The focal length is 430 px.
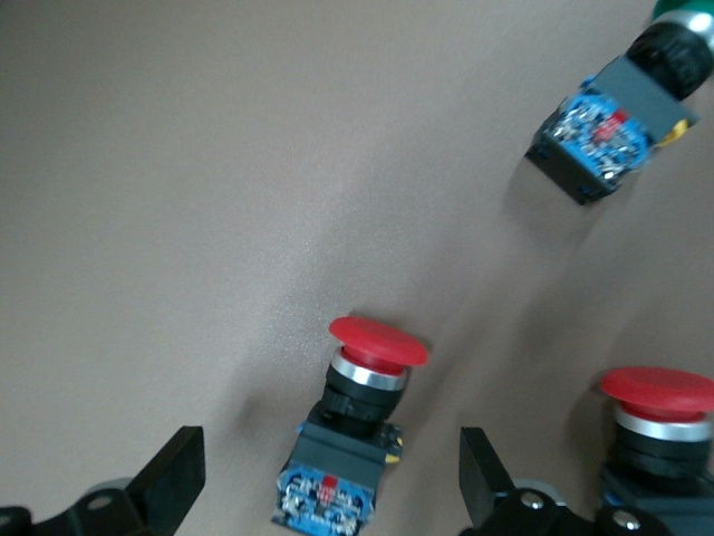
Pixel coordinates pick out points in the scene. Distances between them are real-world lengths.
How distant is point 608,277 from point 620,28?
0.343 feet

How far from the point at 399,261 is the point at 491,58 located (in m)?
0.095

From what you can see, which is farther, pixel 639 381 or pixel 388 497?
pixel 388 497

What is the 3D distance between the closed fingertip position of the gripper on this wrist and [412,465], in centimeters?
3.9

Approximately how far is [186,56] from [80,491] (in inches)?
7.80

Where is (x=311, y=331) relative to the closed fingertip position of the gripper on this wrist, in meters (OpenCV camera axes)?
(-0.010, -0.038, 0.019)

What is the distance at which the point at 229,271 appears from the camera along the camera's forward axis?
0.187 meters

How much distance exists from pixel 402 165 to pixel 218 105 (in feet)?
0.283

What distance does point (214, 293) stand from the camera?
187 mm

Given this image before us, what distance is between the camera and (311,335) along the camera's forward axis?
0.183 meters

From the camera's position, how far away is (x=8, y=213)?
196mm

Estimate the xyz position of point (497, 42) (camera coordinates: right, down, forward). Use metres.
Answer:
(0.058, -0.098, 0.183)

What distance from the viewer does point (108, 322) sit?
19.0 cm

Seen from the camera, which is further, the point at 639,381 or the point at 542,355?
the point at 542,355

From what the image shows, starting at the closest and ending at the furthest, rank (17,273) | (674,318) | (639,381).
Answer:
1. (639,381)
2. (674,318)
3. (17,273)

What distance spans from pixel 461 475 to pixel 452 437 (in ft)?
0.103

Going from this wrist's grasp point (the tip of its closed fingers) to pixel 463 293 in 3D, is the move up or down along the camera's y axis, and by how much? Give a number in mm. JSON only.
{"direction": "up", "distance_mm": 54}

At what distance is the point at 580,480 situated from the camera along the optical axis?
17.3cm

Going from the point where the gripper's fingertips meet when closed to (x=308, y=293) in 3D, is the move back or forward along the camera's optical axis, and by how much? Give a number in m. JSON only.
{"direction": "forward", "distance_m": 0.020}

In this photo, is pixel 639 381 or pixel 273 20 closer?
pixel 639 381

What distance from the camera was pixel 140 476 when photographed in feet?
0.380

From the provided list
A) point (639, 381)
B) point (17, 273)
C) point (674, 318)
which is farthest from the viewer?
point (17, 273)

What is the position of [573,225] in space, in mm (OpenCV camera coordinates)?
(88, -20, 178)

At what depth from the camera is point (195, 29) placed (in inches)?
7.61

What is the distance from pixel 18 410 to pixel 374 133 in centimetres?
19.9

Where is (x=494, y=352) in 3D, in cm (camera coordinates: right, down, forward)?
(5.5, 3.3, 17.8)

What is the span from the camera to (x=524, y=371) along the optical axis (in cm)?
17.7
